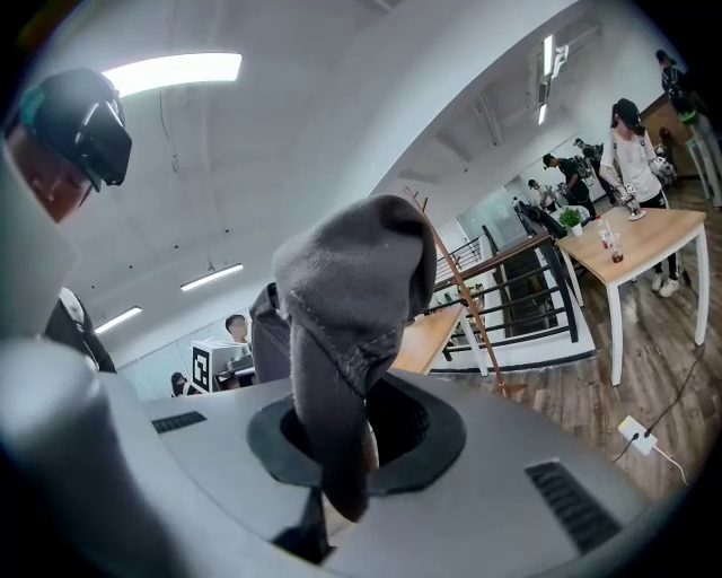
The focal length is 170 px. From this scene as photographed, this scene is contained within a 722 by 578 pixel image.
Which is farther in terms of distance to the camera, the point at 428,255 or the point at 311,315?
the point at 428,255

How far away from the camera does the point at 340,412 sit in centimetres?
6.1

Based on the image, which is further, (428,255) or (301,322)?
(428,255)

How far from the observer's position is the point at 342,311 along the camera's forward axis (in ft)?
0.20

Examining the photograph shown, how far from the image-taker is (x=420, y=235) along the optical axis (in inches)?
3.18

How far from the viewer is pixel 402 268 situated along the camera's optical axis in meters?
0.07

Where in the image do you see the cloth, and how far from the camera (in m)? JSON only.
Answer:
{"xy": [351, 283], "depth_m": 0.064}

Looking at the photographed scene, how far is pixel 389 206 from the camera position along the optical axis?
0.243ft

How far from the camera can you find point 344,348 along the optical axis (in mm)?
63

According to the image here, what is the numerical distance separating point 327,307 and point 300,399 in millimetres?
39

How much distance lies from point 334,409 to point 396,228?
0.08 metres

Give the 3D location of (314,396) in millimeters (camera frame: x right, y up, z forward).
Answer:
(-18, -43, 58)

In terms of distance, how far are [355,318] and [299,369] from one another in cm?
2.9

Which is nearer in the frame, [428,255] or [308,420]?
[308,420]

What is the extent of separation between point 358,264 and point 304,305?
0.03 m

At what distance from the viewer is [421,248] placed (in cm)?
8.0

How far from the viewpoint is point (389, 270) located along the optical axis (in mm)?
71

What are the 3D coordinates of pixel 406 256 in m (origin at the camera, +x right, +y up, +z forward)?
(0.020, 0.013, 0.076)
